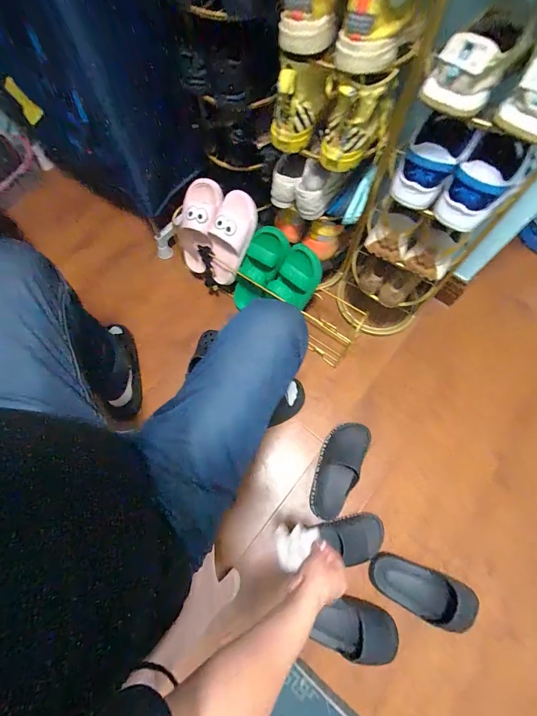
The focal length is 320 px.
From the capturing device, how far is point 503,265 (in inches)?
42.92

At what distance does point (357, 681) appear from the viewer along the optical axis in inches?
27.30

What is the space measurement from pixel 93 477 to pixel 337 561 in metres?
0.447

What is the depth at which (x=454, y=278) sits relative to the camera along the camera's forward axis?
881 mm

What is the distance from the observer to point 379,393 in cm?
92.5

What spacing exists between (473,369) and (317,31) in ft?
2.810

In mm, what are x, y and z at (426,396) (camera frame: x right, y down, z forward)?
(448, 110, 905)

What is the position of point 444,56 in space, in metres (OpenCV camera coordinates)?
(0.217, -0.372, 0.395)

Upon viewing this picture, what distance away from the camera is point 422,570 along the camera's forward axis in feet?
2.423

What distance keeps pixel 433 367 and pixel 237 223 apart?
2.230ft

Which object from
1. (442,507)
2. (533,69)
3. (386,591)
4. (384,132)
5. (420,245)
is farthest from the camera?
(442,507)

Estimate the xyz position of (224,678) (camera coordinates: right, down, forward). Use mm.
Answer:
(-48, 347, 346)

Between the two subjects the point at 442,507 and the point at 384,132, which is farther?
the point at 442,507

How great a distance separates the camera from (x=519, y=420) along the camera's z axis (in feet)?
2.815

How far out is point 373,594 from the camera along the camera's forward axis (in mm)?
742

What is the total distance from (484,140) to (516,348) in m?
0.751

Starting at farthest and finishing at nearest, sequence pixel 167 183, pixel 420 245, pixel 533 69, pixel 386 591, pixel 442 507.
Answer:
pixel 167 183, pixel 442 507, pixel 386 591, pixel 420 245, pixel 533 69

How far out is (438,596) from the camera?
2.294ft

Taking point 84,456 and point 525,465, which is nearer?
point 84,456

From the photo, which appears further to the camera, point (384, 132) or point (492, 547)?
point (492, 547)

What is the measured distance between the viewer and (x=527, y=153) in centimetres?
47.9

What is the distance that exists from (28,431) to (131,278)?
30.97 inches

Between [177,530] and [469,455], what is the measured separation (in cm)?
77.2
